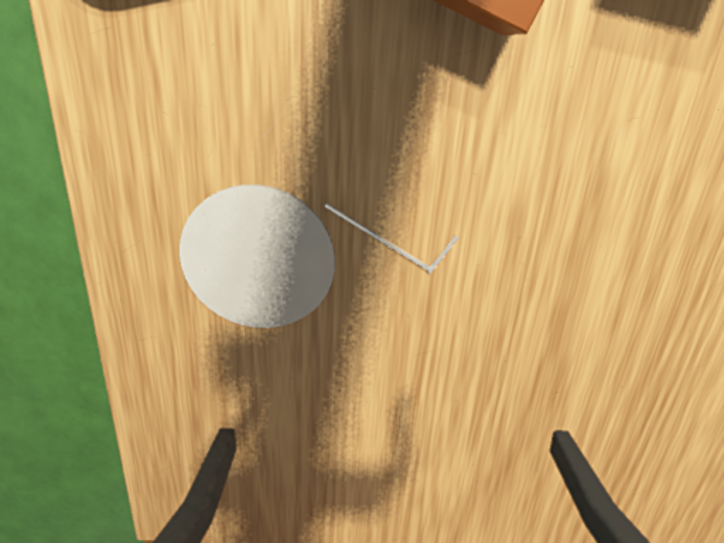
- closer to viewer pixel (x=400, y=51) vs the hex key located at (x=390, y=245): pixel (x=400, y=51)
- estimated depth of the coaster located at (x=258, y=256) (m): 0.330
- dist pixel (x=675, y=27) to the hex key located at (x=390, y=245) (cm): 20.2
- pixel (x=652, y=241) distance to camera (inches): 12.9
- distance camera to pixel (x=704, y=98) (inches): 11.4
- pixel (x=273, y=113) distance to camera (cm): 29.5
